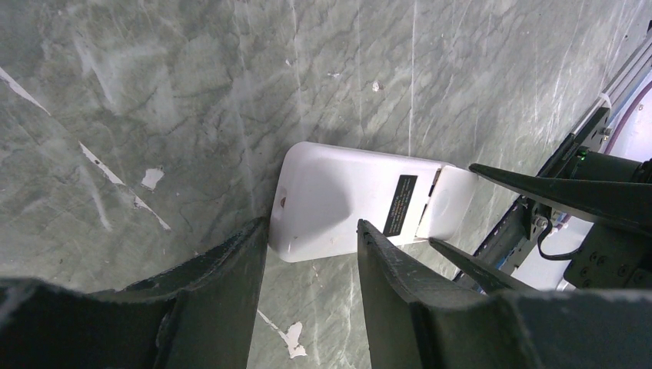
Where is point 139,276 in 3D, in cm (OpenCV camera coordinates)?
(-7.1, 3.4, 12.5)

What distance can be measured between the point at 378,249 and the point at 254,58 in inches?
3.26

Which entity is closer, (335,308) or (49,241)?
(49,241)

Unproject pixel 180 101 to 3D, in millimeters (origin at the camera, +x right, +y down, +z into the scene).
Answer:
(-50, -29, 113)

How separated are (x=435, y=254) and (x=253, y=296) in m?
0.195

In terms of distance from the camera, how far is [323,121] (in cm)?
15.5

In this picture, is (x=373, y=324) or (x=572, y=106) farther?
(x=572, y=106)

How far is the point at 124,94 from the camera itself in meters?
0.103

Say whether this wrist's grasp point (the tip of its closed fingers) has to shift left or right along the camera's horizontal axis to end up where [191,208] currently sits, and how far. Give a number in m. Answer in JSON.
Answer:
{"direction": "left", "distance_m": 0.046}

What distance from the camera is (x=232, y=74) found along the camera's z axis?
0.121 meters

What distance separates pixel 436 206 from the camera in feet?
0.678

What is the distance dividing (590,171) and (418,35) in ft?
1.097

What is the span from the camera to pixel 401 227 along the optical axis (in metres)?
0.193

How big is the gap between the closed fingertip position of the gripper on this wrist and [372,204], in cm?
3.7

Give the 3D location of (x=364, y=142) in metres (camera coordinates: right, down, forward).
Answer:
(0.021, -0.023, 0.176)

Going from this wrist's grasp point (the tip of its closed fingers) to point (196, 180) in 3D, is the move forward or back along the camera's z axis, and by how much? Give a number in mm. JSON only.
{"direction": "back", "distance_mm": 23}

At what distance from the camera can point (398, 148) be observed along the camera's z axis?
0.196m

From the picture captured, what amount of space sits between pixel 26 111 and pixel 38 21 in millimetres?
24

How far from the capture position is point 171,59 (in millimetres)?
107

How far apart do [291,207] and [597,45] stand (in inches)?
15.63

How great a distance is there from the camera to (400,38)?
0.549 feet

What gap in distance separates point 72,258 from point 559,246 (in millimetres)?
601

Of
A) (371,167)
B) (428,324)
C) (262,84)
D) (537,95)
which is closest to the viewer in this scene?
(428,324)

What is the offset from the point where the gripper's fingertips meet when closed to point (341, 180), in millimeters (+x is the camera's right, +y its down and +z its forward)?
(14, -20, 1)

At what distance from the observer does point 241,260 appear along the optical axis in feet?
0.335

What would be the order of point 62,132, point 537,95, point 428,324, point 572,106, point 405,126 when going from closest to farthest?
point 428,324 → point 62,132 → point 405,126 → point 537,95 → point 572,106
